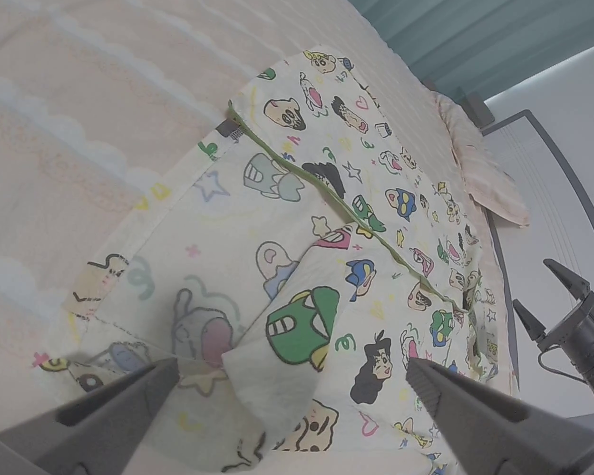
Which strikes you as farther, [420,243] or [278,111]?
[420,243]

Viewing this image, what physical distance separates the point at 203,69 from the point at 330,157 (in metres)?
0.140

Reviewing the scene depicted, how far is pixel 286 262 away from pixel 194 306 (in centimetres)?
6.5

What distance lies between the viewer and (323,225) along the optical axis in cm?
19.2

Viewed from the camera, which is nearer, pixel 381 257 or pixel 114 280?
pixel 114 280

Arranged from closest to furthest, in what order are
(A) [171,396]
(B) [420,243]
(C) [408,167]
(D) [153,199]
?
(A) [171,396]
(D) [153,199]
(B) [420,243]
(C) [408,167]

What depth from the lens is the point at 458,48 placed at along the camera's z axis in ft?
3.555

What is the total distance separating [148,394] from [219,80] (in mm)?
214

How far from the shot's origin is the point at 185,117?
0.147m

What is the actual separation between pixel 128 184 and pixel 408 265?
256 millimetres

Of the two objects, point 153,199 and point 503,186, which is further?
point 503,186

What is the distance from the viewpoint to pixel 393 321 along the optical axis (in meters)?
0.215

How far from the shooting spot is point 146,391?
66 mm

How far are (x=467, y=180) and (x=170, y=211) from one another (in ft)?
2.981

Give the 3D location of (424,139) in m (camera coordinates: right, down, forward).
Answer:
(0.328, -0.252, 0.568)

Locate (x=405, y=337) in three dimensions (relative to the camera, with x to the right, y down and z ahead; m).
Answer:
(0.108, 0.099, 0.222)

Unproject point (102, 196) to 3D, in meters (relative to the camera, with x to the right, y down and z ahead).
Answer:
(-0.096, -0.021, 0.101)

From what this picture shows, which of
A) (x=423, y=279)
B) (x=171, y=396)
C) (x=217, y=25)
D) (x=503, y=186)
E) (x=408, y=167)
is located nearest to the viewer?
(x=171, y=396)

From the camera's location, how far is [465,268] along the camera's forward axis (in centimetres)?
43.4

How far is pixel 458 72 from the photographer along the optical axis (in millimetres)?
1222

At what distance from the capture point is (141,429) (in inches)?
2.38

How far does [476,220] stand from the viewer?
72.1 centimetres

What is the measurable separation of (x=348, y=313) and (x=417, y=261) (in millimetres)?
140
